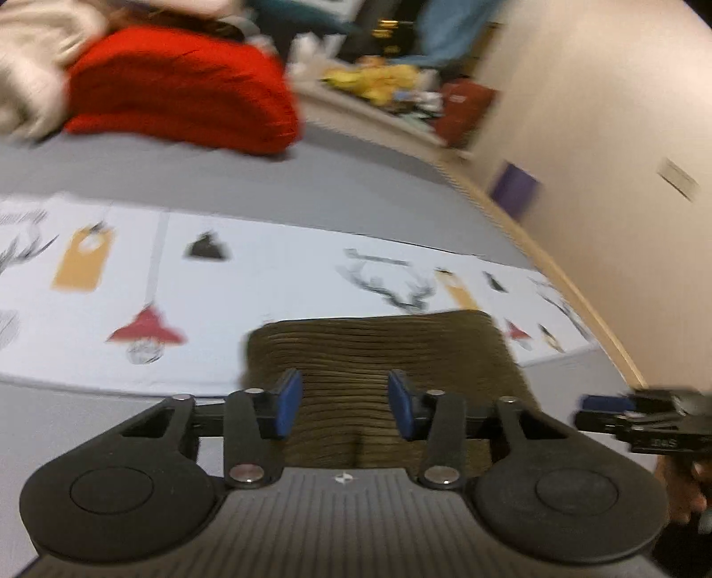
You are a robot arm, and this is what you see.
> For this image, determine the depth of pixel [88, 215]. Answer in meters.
0.343 meters
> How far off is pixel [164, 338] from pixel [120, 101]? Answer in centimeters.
59.1 centimeters
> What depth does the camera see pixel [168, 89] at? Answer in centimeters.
50.7 centimeters
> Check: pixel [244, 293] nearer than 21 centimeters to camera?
no
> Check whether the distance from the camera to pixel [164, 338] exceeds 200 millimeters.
yes
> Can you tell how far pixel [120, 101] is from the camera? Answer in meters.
0.489 meters
